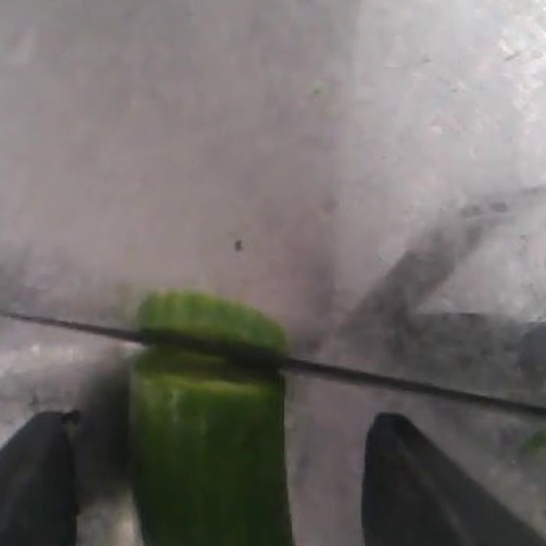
[request] If I want the fingers aimed exactly at the knife at pixel (326, 370), how do I shift them without going forward?
[reply] right 0.020m and up 0.003m
[request] What is the remaining forward travel for the fingers to reach the knife at pixel (326, 370)?
a. 0.052m b. 0.026m
[reply] b.
